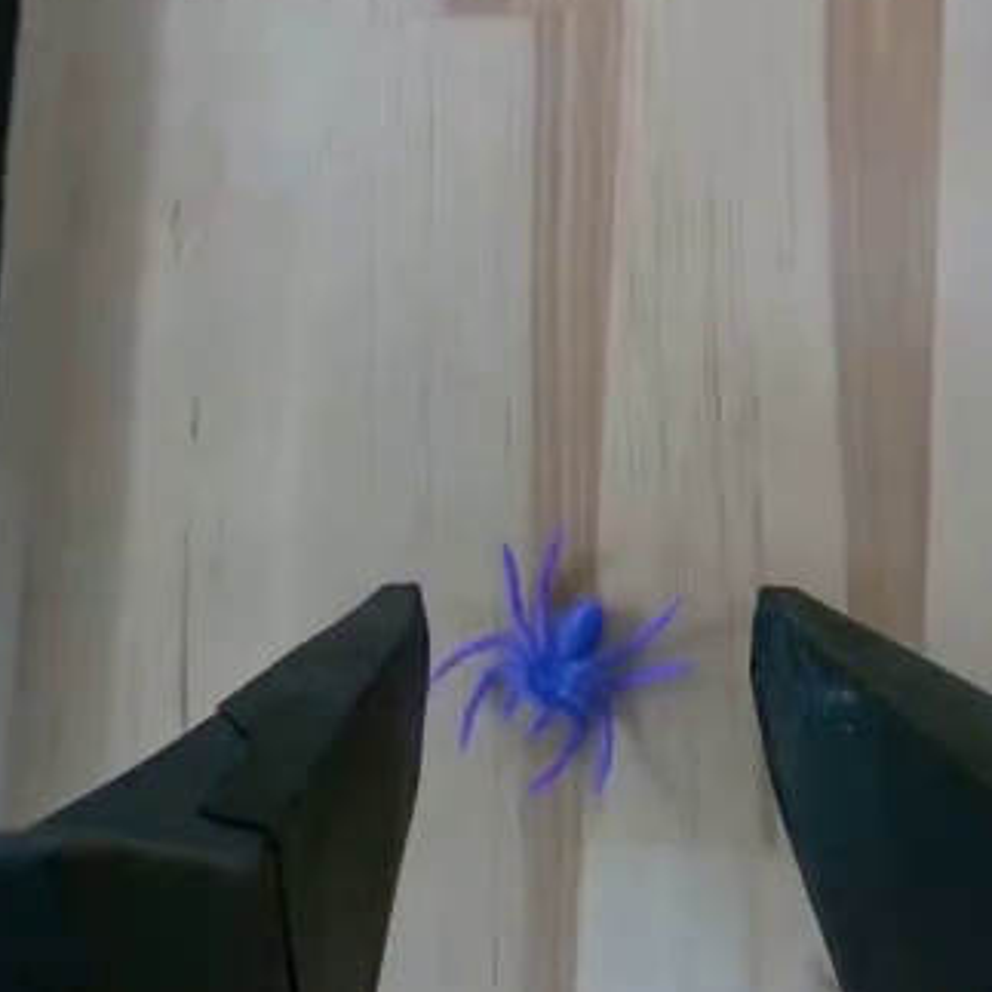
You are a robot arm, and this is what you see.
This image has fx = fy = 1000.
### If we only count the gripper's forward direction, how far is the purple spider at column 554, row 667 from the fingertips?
19 millimetres

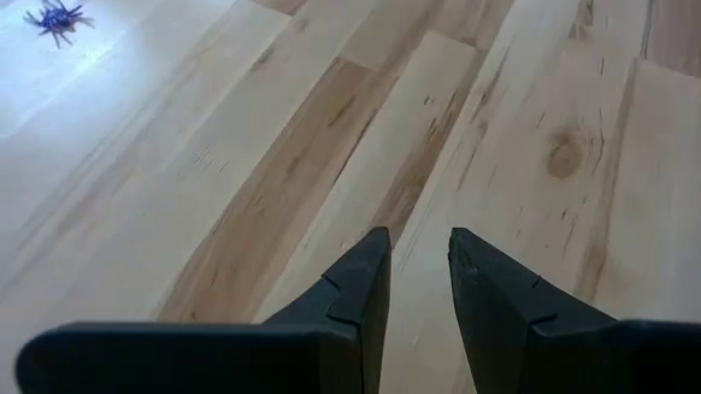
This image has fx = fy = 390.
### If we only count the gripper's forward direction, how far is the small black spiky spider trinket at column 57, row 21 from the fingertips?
183 millimetres

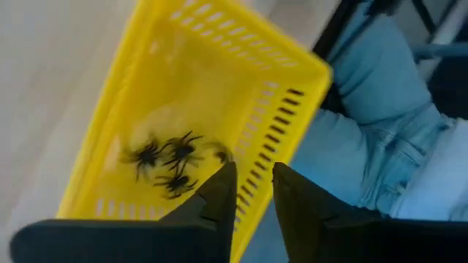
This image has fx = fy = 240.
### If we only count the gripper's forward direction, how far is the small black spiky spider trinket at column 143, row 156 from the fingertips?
55 millimetres

